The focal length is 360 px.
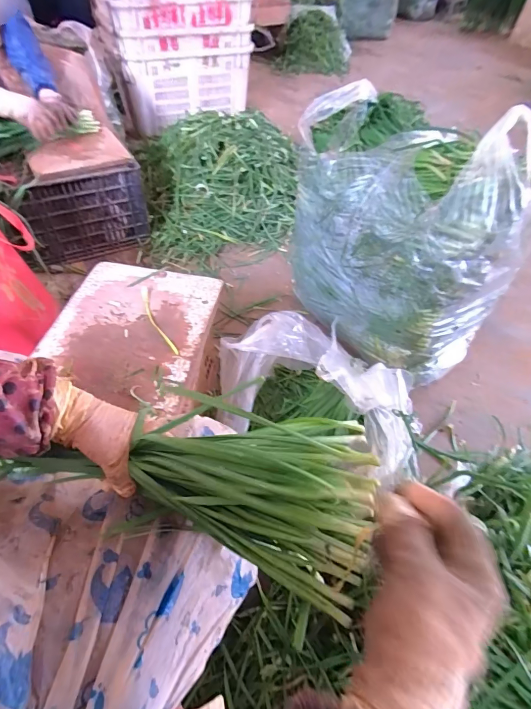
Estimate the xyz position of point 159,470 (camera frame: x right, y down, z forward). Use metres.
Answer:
(-0.098, 0.108, 0.319)

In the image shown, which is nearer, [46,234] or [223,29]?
[46,234]

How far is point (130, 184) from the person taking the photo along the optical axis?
1190 mm

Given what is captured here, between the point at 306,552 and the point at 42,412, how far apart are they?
0.849 feet

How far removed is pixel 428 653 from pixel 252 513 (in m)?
0.15

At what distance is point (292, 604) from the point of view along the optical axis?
60.0 cm

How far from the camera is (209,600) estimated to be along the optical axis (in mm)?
368

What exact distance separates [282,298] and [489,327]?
0.64 meters

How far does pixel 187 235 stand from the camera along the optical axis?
1318 millimetres

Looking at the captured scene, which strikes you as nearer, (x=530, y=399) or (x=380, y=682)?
(x=380, y=682)

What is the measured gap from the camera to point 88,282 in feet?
2.69

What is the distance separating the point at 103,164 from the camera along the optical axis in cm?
112.0

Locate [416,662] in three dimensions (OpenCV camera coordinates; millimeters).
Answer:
(81, 168, 184)

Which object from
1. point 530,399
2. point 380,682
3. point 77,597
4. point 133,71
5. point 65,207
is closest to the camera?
point 380,682

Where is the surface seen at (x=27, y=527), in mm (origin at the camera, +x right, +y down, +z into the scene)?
(-228, 166, 320)

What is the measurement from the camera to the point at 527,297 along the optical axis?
49.50 inches

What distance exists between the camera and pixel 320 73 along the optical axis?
2378 mm

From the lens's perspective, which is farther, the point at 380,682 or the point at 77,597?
the point at 77,597

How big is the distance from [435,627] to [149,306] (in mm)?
737

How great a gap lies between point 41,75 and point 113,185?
438 millimetres

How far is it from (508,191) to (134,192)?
3.423 ft

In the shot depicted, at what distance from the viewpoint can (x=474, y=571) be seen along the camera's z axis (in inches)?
8.81

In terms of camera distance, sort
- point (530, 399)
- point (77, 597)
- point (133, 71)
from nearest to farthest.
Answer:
point (77, 597), point (530, 399), point (133, 71)
